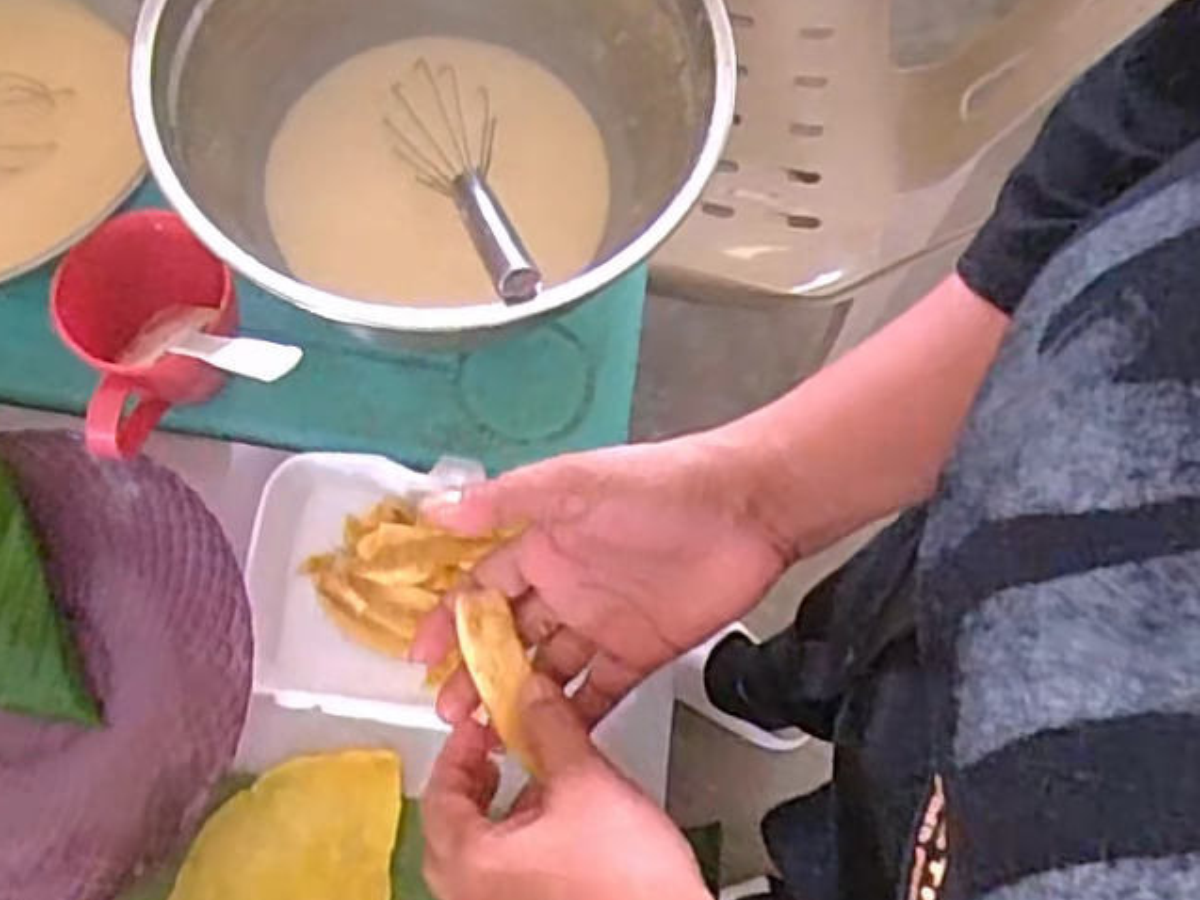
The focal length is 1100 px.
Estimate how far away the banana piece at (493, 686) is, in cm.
42.7
